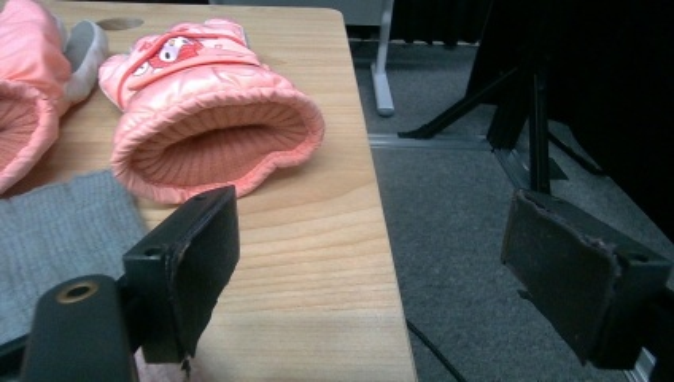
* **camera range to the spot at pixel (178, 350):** 6 centimetres
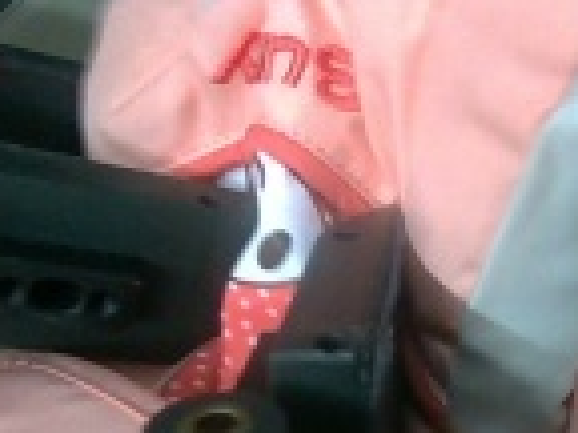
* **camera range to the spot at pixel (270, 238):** 10 centimetres
